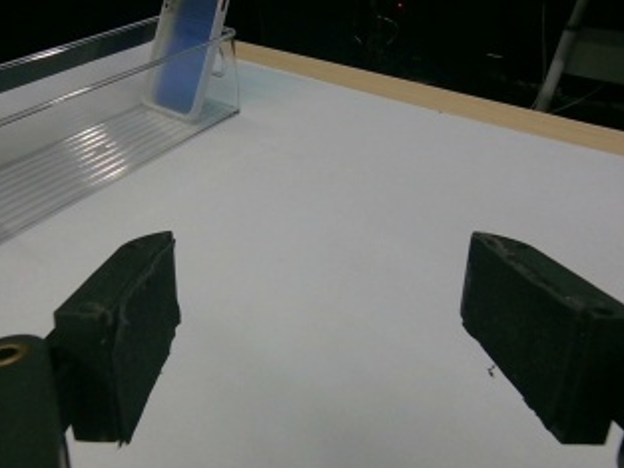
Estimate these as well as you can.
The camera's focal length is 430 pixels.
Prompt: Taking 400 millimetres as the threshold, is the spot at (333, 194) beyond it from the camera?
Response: No.

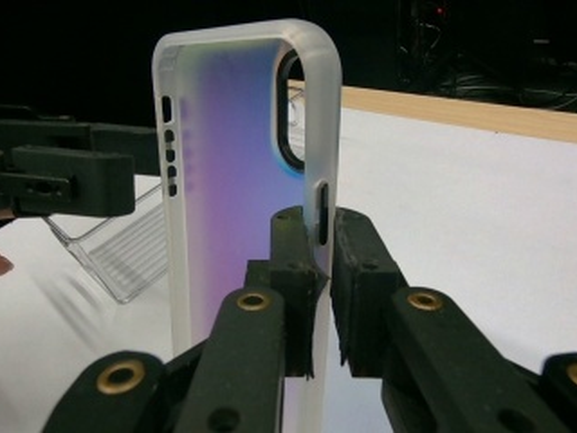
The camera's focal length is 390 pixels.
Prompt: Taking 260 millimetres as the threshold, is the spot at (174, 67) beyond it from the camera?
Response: No.

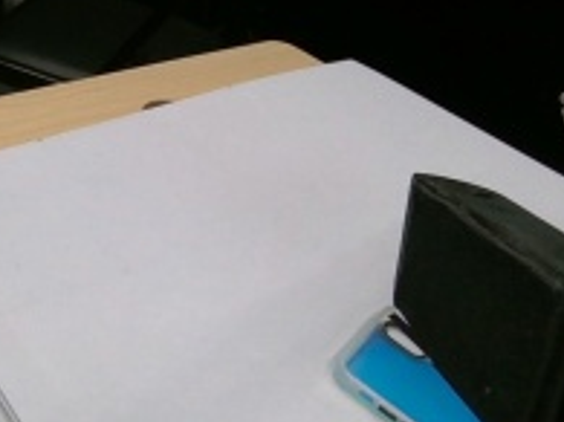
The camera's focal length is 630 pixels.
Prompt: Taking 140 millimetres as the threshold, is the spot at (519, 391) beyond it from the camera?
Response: No.

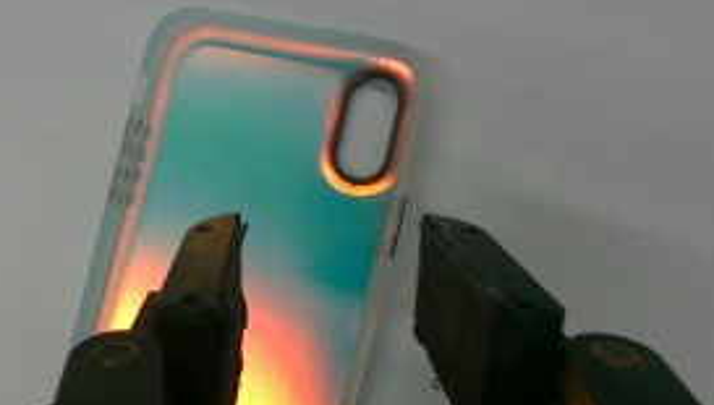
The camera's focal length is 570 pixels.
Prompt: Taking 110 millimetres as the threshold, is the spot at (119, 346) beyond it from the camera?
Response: No.

